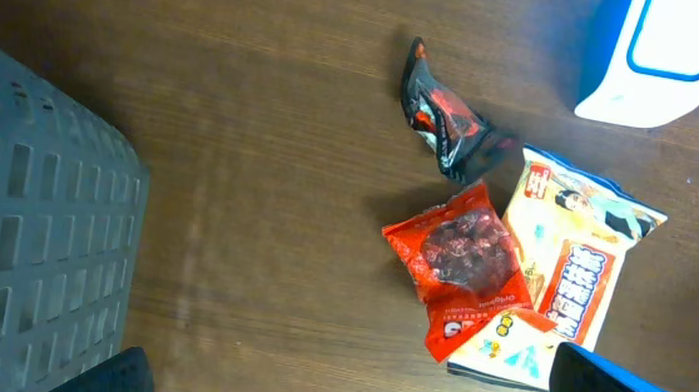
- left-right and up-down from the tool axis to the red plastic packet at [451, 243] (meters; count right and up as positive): [+0.085, -0.100]
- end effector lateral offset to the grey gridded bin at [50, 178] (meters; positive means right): -0.167
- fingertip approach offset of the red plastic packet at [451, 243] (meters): 0.241
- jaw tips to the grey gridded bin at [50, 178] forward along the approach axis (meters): 0.140
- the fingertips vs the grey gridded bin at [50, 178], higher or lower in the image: lower
